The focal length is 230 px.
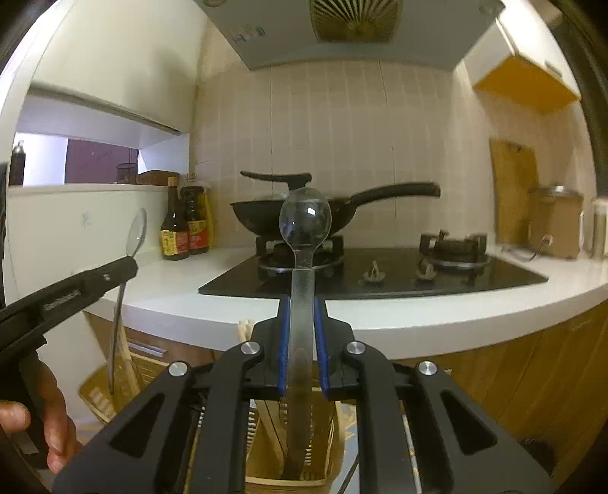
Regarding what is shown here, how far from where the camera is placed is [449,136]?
0.710 metres

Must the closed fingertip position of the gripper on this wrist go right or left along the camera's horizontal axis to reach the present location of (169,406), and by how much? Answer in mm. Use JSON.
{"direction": "left", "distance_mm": 39}

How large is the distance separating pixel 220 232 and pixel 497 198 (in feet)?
3.818

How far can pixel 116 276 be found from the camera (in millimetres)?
132

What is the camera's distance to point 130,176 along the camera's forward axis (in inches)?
25.82

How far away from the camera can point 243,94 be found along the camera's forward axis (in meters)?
0.796

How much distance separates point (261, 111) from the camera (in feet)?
2.629

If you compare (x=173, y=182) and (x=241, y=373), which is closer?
(x=241, y=373)

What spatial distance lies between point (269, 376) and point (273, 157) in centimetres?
85.7

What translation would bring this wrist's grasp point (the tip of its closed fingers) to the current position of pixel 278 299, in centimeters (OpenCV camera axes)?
(-4.0, 4.7, 23.5)

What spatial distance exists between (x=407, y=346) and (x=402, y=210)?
0.641 meters

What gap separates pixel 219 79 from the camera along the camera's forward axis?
0.796 meters

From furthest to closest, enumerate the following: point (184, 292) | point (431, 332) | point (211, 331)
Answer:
1. point (184, 292)
2. point (211, 331)
3. point (431, 332)

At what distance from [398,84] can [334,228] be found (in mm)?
702

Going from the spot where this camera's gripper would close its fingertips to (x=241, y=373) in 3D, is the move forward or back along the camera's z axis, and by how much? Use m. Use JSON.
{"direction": "back", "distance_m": 0.064}

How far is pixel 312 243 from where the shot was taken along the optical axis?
148 mm

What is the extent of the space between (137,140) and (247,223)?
0.767 metres

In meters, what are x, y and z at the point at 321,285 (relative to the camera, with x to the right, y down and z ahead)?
(0.034, 0.068, 0.411)

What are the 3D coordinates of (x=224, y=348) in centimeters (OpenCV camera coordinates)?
(-11.1, 14.4, 29.7)

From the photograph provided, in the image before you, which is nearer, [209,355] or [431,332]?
[431,332]

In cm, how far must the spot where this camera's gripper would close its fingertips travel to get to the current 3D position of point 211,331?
22.6

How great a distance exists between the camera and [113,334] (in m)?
0.144

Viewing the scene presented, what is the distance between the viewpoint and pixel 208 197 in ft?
2.800

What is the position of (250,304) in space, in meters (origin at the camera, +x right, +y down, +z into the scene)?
(-0.081, 0.088, 0.348)

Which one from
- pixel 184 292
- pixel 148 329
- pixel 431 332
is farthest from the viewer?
pixel 184 292

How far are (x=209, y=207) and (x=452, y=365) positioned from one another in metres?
0.897

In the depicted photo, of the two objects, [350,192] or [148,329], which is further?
[350,192]
